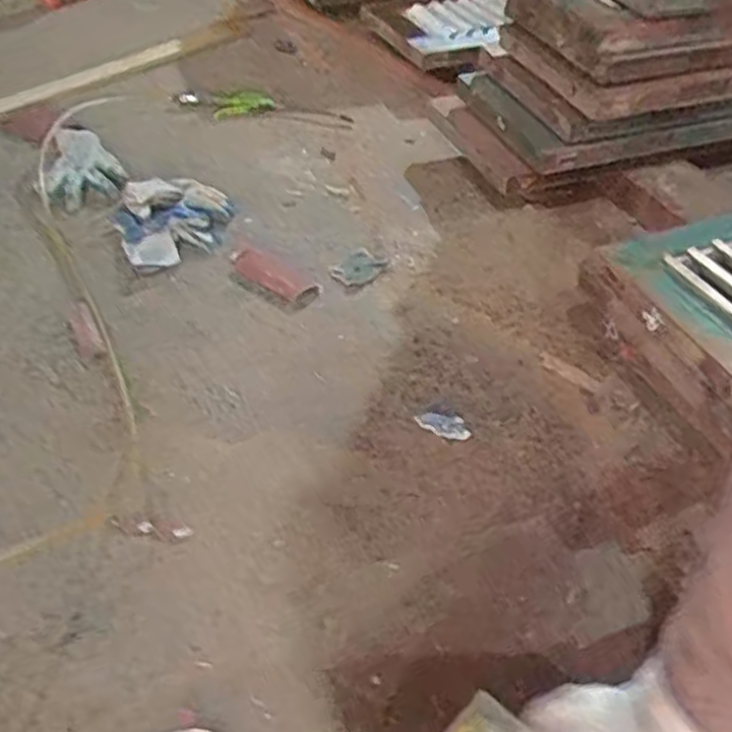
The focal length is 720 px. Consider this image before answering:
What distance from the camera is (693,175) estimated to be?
1209 mm

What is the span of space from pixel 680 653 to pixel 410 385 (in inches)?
21.51

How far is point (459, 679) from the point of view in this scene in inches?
26.15

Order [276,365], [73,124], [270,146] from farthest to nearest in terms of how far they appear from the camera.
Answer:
1. [270,146]
2. [73,124]
3. [276,365]

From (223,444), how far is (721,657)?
0.573 m

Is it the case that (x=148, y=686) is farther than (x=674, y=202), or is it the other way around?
(x=674, y=202)

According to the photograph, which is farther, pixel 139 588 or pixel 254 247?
pixel 254 247

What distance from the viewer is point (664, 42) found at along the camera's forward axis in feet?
3.275

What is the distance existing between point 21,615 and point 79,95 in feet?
3.008

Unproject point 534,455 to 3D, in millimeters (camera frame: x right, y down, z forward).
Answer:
(200, 107, 858)

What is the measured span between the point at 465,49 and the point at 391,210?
52.3cm

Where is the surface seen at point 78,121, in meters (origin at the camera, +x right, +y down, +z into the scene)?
(-0.464, -0.395, 1.165)

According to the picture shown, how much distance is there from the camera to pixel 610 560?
76.4 cm

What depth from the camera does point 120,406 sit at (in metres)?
0.833

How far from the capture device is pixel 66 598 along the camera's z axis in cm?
67.9

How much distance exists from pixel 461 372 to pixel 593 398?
172 mm

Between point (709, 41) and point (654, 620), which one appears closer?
point (654, 620)

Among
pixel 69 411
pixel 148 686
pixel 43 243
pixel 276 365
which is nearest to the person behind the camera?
pixel 148 686

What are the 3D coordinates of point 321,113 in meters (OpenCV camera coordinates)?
(-0.084, -0.479, 1.366)

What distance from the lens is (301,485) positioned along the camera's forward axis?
79.3cm

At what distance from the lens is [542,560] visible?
2.482 ft

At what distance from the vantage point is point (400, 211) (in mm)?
1160

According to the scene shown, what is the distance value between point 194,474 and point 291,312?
291 millimetres
